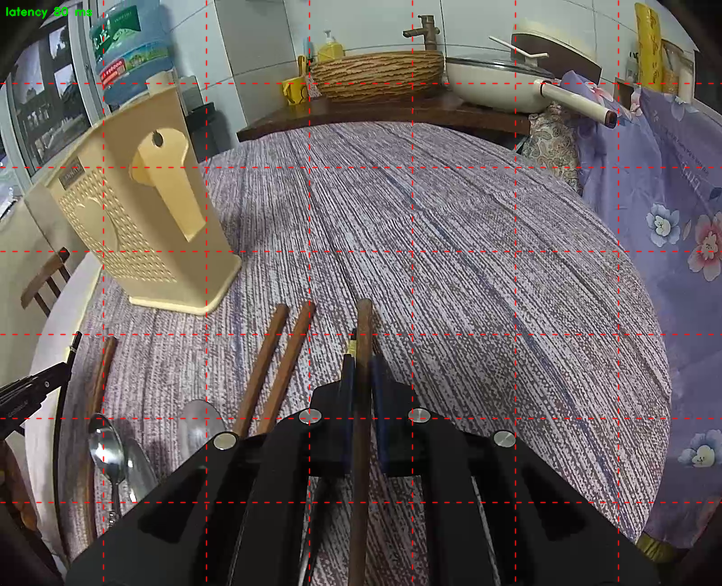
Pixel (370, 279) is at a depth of 7.3in.
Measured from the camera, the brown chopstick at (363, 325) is 5.8in away.
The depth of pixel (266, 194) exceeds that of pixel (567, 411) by 7.7in.
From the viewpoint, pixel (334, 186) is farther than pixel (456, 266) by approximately 3.9in.
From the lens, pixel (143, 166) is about 6.0in away.
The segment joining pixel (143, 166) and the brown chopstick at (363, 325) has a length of 8.2in.
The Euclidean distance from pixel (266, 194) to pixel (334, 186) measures 3.3in.
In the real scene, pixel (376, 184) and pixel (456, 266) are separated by 5.5in, point to point.
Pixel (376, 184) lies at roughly 10.8in from the camera.
